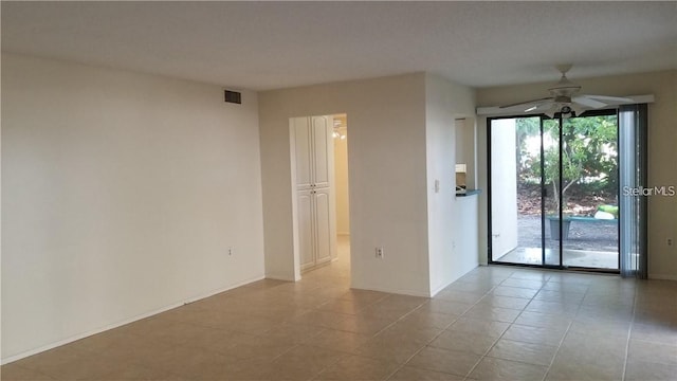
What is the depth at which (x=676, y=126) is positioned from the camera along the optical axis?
586 centimetres

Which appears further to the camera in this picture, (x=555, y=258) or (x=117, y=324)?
(x=555, y=258)

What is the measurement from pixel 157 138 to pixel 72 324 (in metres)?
1.87

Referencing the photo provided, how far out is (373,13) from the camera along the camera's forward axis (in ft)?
10.5

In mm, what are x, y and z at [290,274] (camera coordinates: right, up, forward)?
(-594, -1037, 6480)

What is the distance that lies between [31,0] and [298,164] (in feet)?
13.7

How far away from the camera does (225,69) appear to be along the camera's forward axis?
16.1 feet

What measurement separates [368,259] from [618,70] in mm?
3422

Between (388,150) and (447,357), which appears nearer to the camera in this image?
(447,357)

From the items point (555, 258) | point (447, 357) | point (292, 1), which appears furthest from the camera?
point (555, 258)

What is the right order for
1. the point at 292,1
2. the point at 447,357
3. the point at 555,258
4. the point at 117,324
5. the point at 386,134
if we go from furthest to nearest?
the point at 555,258
the point at 386,134
the point at 117,324
the point at 447,357
the point at 292,1

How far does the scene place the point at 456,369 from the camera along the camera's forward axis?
3627mm

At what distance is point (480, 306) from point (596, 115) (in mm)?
2950

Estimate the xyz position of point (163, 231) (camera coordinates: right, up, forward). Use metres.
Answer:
(-1.75, -0.41, 5.26)

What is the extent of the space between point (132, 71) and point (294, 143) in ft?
7.03

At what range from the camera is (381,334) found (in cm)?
438

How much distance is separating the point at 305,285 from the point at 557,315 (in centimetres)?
278

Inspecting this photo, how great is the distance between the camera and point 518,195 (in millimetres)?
6980

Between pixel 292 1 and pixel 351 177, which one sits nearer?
pixel 292 1

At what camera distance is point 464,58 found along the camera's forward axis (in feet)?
15.6

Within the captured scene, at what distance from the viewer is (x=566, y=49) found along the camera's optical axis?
4457mm

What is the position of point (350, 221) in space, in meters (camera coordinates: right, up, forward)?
(0.14, -0.35, 5.92)

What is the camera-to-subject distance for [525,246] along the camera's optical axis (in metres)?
7.07
